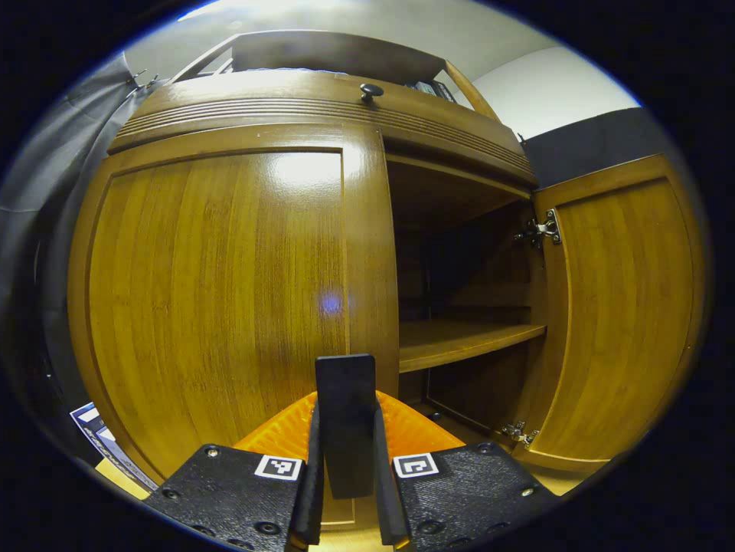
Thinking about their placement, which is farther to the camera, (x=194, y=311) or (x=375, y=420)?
(x=194, y=311)

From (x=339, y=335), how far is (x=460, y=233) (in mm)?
398

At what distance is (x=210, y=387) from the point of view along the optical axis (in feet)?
0.406

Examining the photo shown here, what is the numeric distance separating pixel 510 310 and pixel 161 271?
17.45 inches

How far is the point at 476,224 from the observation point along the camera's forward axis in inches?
16.70

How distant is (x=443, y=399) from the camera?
497mm

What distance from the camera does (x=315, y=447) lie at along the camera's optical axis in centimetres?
7.5

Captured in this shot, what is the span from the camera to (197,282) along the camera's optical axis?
0.132m

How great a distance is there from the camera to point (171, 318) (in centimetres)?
12.2

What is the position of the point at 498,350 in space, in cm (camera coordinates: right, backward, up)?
(23.3, -37.0, -14.6)

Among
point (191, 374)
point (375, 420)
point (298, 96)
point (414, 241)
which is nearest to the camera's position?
point (375, 420)

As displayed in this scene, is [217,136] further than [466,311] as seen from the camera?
No

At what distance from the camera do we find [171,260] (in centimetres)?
12.6

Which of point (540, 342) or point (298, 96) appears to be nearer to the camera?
point (298, 96)

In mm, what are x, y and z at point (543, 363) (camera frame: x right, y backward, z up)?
(267, -272, -143)

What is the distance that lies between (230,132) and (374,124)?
0.469 ft

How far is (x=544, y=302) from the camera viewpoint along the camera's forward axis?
0.938 feet

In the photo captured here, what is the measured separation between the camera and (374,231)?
174mm

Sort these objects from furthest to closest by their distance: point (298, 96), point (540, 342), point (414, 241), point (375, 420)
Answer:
point (414, 241) > point (540, 342) > point (298, 96) > point (375, 420)

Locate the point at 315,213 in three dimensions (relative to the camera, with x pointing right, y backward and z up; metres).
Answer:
(-0.036, -0.164, 0.050)

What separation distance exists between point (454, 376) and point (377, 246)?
17.56 inches

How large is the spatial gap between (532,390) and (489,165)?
1.240 ft

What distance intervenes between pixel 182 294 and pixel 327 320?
0.101 metres
